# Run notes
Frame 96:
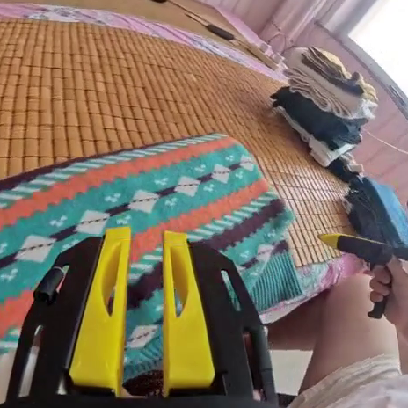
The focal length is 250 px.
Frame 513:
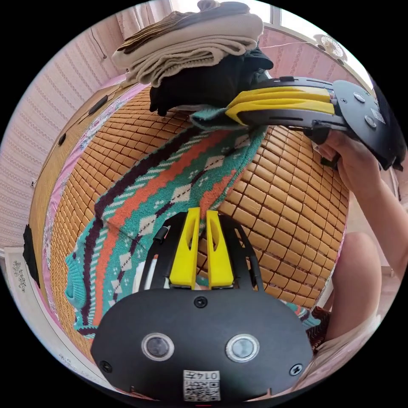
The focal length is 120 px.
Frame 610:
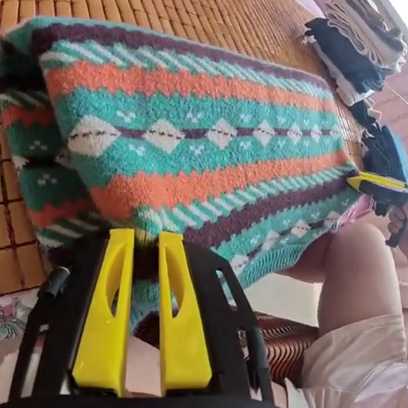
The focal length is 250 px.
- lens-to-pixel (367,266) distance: 19 inches
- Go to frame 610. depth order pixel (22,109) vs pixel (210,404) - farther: Pixel (22,109)
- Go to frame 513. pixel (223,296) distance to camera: 2 inches
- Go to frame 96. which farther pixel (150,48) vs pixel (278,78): Pixel (278,78)
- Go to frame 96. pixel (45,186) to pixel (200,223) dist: 9 inches
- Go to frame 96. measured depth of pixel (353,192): 32 inches
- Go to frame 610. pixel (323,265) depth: 26 inches
